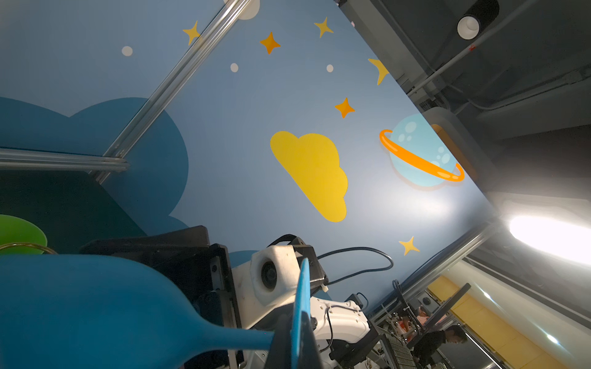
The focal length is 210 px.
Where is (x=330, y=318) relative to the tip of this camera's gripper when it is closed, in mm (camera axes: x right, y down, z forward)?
(71, 137, 278)

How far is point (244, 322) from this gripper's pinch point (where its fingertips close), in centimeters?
10.3

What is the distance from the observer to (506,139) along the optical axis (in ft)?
7.016

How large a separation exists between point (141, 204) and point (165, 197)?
96mm

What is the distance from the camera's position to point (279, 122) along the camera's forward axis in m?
0.680

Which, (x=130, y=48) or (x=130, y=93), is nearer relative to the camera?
(x=130, y=48)

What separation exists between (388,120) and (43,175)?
39.82 inches

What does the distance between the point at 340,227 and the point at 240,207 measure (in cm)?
35.7

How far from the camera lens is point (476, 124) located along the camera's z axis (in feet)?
7.451

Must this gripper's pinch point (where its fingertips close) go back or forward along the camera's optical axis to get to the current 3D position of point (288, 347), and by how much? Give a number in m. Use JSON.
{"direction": "back", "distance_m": 0.021}

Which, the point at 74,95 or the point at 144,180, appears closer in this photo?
the point at 74,95

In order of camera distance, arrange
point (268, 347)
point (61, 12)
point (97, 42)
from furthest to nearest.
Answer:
point (97, 42)
point (61, 12)
point (268, 347)

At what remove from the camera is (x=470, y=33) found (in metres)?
1.424

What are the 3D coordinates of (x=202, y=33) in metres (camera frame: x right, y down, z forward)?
(-0.266, -0.479, 0.623)

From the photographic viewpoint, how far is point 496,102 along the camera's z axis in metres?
2.213

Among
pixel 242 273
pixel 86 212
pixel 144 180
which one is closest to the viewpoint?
pixel 242 273

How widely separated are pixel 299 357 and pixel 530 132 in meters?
2.915

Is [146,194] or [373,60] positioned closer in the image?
[373,60]

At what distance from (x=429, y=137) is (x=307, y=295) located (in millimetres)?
748

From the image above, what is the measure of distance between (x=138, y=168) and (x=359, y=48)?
0.819 meters

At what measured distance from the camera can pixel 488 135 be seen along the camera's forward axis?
2270 mm

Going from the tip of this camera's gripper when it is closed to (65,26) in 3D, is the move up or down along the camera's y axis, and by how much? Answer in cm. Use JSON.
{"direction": "up", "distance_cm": 37.0}

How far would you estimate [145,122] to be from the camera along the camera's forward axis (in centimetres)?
68.7

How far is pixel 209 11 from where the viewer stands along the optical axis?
59.2cm

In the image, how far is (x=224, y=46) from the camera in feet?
2.144

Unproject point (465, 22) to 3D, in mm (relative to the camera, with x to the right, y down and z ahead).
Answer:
(1169, -1144, 1397)

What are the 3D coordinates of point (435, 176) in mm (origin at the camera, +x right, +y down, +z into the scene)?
(475, -87, 680)
